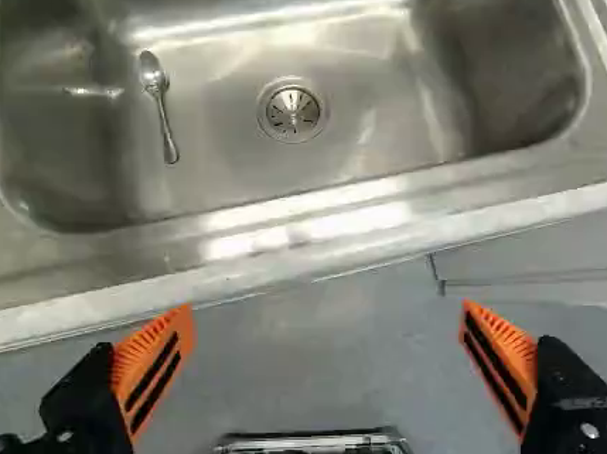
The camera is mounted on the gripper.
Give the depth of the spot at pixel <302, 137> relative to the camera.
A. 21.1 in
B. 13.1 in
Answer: A
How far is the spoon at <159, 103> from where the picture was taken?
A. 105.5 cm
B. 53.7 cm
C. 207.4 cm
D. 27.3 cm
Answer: B
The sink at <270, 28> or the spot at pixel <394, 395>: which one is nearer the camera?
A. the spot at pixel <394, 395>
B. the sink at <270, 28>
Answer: B
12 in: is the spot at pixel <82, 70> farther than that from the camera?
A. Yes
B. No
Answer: A
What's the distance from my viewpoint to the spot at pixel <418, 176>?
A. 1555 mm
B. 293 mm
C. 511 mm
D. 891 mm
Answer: B
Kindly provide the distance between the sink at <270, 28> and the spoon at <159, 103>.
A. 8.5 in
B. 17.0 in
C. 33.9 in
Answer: A
